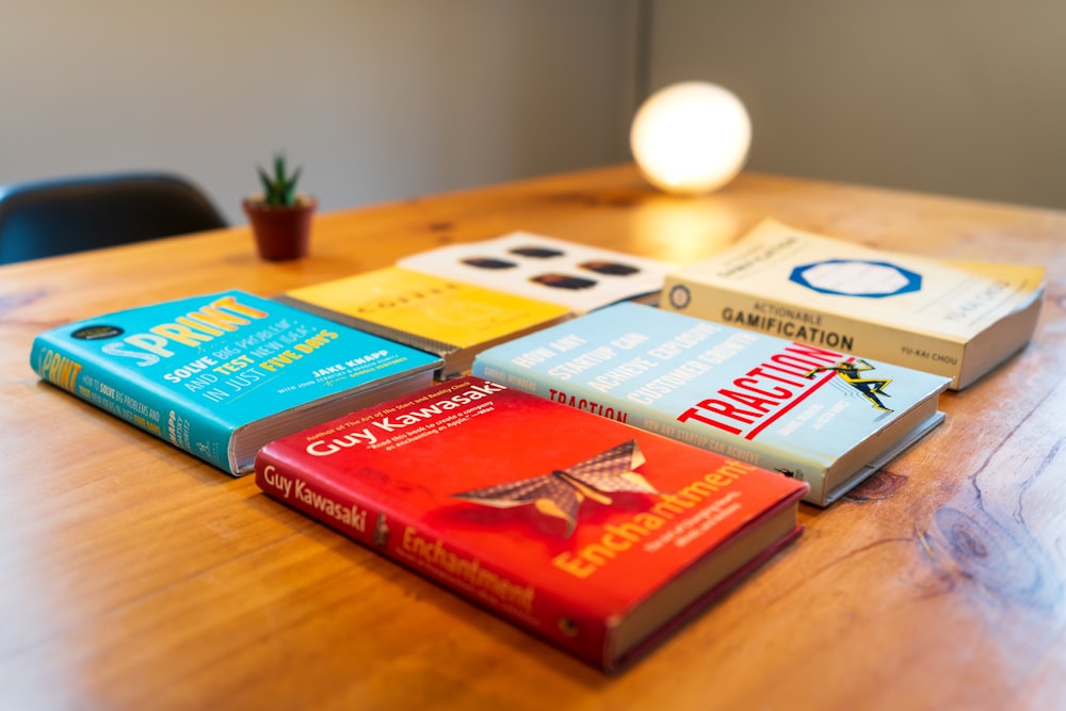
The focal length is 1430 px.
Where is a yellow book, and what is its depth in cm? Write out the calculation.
Location: (865, 300)
Edge pixels: (669, 274), (1034, 322)
Size in pixels = √((1034 - 669)² + (322 - 274)²) = 368 px
Physical size ≈ 26.2 cm
Depth = focal length · physical size / size in pixels = 1430 · 26.2 / 368 = 101.8 cm
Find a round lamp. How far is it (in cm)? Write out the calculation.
Location: (691, 138)
Edge pixels: (633, 151), (750, 123)
Size in pixels = √((750 - 633)² + (151 - 123)²) = 120 px
Physical size ≈ 13.1 cm
Depth = focal length · physical size / size in pixels = 1430 · 13.1 / 120 = 156.1 cm
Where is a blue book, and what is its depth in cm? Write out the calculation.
Location: (729, 392)
Edge pixels: (480, 354), (937, 424)
Size in pixels = √((937 - 480)² + (424 - 354)²) = 462 px
Physical size ≈ 27.9 cm
Depth = focal length · physical size / size in pixels = 1430 · 27.9 / 462 = 86.4 cm
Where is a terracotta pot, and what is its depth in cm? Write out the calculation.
Location: (281, 228)
Edge pixels: (248, 220), (310, 235)
Size in pixels = √((310 - 248)² + (235 - 220)²) = 64 px
Physical size ≈ 5.5 cm
Depth = focal length · physical size / size in pixels = 1430 · 5.5 / 64 = 122.9 cm
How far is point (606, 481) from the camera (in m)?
0.756
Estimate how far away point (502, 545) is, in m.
0.706
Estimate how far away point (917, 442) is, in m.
0.862
